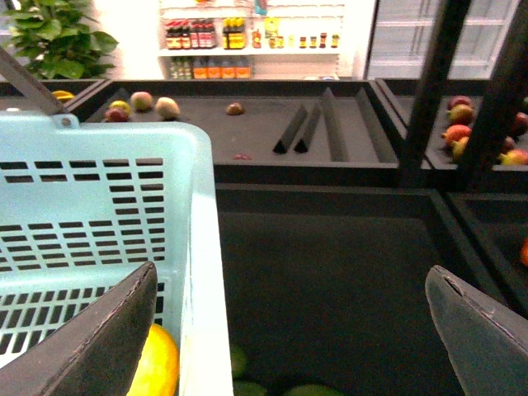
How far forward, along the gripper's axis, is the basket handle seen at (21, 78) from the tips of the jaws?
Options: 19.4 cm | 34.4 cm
19.4 cm
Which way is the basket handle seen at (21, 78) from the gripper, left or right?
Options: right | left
left
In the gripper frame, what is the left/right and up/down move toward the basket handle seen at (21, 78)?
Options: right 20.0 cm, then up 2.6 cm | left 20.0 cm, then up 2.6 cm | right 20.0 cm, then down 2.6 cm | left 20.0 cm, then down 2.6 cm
left 20.0 cm, then up 2.6 cm
